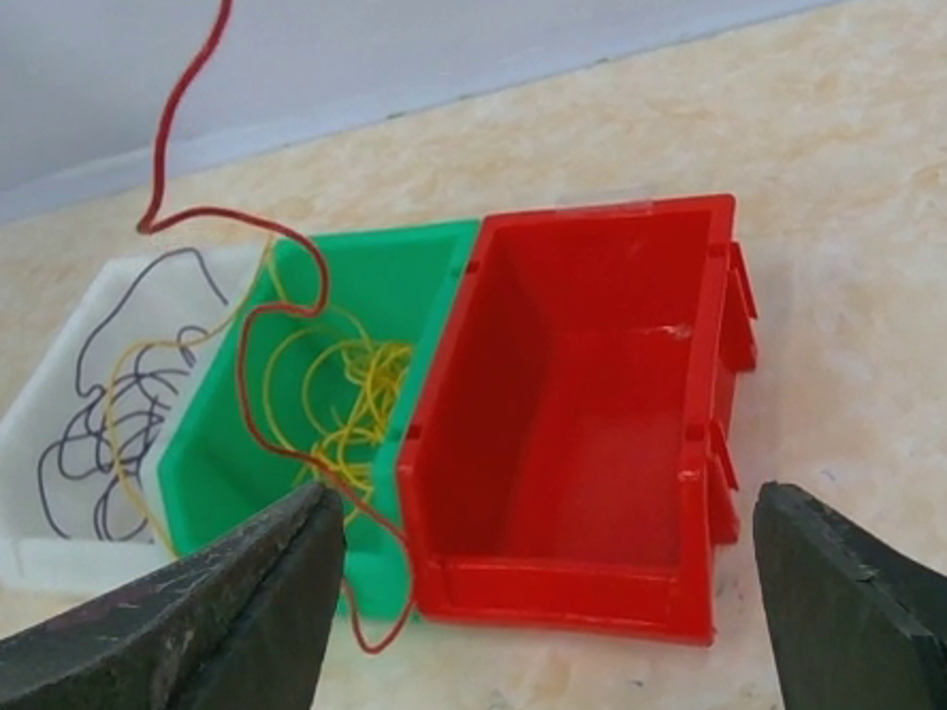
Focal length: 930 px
How far in front of the tool tip does the red bin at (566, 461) sit along the tool axis, ignoring sideways offset? [millimeters] -> 165
